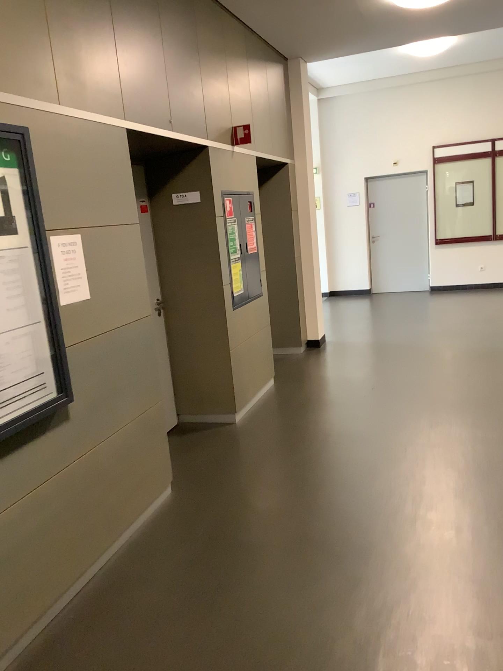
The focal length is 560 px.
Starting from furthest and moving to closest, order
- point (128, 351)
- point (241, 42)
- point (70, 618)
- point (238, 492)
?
point (241, 42) → point (238, 492) → point (128, 351) → point (70, 618)

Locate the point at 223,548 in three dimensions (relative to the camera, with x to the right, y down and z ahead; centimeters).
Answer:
(-13, 107, 271)

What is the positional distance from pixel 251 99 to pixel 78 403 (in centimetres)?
348

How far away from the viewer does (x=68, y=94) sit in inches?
97.6

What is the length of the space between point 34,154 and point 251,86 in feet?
10.4

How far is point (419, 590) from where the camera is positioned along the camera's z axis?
2297mm

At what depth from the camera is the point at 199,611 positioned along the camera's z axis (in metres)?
2.29

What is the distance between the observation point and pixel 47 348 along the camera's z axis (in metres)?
2.25

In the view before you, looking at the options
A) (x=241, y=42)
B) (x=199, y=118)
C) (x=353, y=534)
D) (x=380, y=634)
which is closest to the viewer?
(x=380, y=634)

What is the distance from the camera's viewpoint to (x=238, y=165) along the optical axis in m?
4.58

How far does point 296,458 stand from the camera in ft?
11.9

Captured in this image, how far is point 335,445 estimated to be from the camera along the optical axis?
148 inches

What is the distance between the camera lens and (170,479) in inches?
135

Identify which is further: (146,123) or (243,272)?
(243,272)

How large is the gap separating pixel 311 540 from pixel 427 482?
844 mm

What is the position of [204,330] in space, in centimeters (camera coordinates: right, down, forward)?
(-35, 2, 424)

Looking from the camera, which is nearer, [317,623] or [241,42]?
[317,623]

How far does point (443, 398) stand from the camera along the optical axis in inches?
175

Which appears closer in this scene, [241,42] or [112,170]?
[112,170]

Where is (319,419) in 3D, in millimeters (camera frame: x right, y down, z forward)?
(530, 698, 4258)

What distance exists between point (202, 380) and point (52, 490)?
81.4 inches

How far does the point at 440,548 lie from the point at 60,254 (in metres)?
2.15

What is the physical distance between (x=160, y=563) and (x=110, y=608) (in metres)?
0.33
